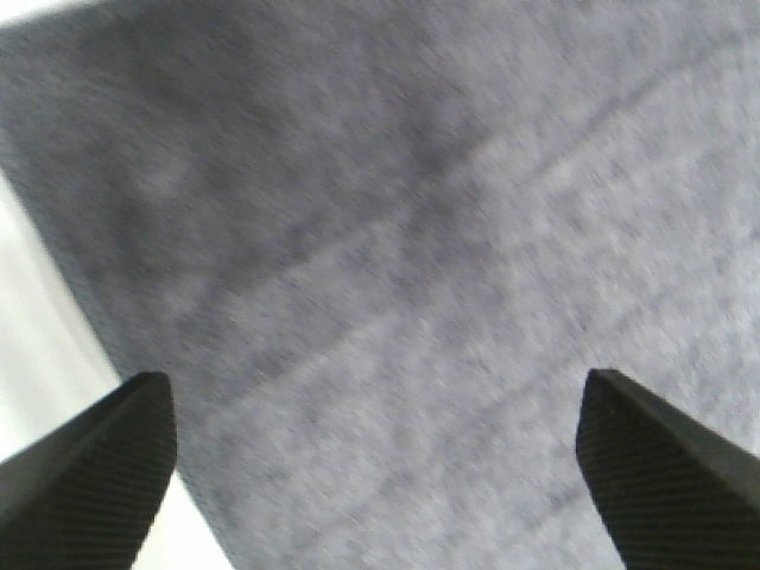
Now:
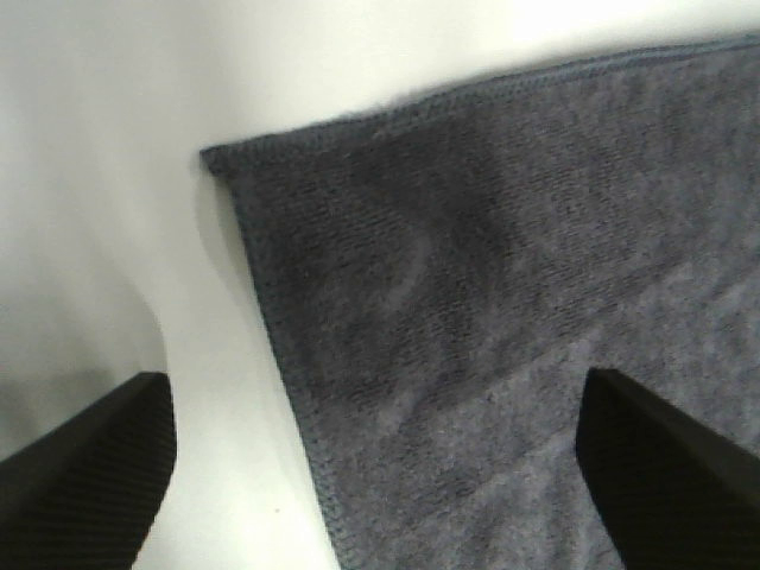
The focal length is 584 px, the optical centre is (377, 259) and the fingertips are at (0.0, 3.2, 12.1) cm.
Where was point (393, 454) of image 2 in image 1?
[195, 338]
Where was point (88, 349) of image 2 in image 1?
out of view
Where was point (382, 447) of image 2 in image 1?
[181, 331]
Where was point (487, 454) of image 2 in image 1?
[301, 336]
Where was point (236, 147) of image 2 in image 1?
out of view
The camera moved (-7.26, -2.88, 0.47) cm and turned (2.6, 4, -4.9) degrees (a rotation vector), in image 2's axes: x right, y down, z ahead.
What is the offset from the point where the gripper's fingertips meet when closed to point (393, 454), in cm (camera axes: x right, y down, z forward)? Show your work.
Same point in image 1: (195, 338)
Lens distortion: small
Without the rotation = (195, 338) rotated by (-2.6, -4, 4.9) degrees = (140, 349)
Shift in x = 140 - 393 = -253 px
Pixels from centre = 140 - 377 = -237 px
Depth = (focal length * move right - pixels from centre * move ahead) / shift = (584 * (-7.26) - (-237) * 0.47) / (-253) = (-4239.84 - (-111.39)) / (-253) = -4128.45 / (-253) = 16.3 cm
Right of the camera = (x - centre x) * depth / focal length = (393 - 377) * 16.3 / 584 = 0.4 cm
Down from the camera = (y - centre y) * depth / focal length = (454 - 259) * 16.3 / 584 = 5.4 cm
From the fingertips = (right, down, depth) - fingertips = (0.4, 5.4, 16.3) - (0.0, 3.2, 12.1) = (0.4, 2.2, 4.2) cm
Between the fingers? no
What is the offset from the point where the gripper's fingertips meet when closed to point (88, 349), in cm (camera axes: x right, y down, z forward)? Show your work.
Same point in image 1: out of view, so can't triangulate
Estimated depth ≈ 13.0 cm
Right of the camera = (x - centre x) * depth / focal length = (88 - 377) * 13.0 / 584 = -6.4 cm
Down from the camera = (y - centre y) * depth / focal length = (349 - 259) * 13.0 / 584 = 2.0 cm
From the fingertips = (right, down, depth) - fingertips = (-6.4, 2.0, 13.0) - (0.0, 3.2, 12.1) = (-6.4, -1.2, 0.9) cm
Between the fingers? no
